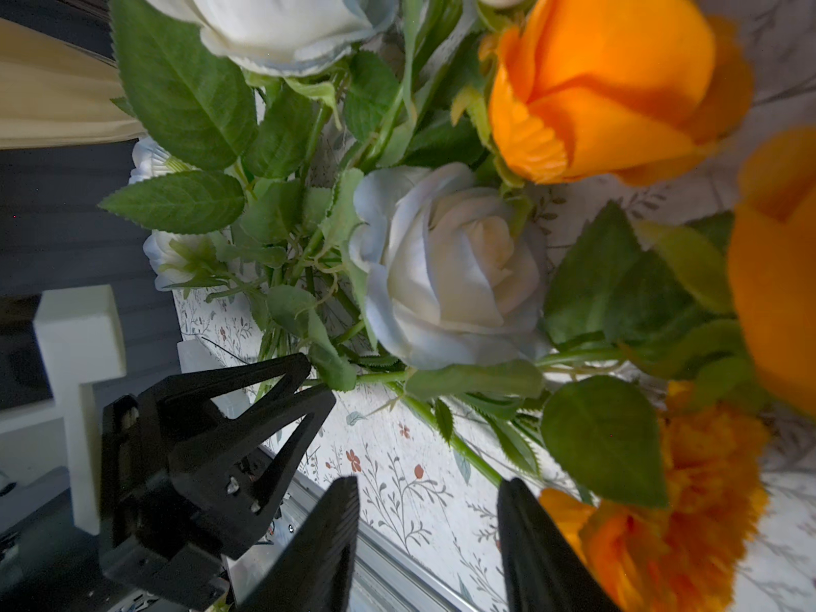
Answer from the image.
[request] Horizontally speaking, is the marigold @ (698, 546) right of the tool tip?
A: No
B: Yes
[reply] B: Yes
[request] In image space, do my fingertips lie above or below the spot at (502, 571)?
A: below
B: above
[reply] B: above
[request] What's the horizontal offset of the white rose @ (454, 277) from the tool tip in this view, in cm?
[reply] Right: 0.6 cm.
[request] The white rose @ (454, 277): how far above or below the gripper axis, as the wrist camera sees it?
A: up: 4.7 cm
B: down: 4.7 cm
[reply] A: up: 4.7 cm
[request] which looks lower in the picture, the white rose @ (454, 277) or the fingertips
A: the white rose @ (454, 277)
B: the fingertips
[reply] B: the fingertips
